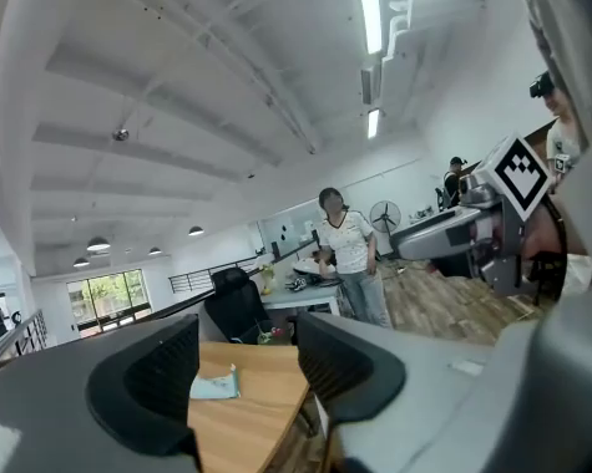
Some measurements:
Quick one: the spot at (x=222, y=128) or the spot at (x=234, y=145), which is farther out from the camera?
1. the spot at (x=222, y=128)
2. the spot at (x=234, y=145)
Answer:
2. the spot at (x=234, y=145)
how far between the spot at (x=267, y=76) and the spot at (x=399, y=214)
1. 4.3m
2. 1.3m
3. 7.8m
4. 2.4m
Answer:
1. 4.3m
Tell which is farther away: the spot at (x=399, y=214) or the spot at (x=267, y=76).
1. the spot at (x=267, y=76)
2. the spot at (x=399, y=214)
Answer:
2. the spot at (x=399, y=214)
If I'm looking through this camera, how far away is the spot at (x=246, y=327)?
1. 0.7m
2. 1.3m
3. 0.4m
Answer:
2. 1.3m
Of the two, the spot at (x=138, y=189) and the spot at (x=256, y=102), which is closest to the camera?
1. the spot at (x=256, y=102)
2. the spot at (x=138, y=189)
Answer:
1. the spot at (x=256, y=102)
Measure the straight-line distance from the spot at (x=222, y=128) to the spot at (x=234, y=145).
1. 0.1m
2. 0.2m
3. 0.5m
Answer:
3. 0.5m
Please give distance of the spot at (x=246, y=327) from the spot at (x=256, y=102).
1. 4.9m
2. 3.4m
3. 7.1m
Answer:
2. 3.4m
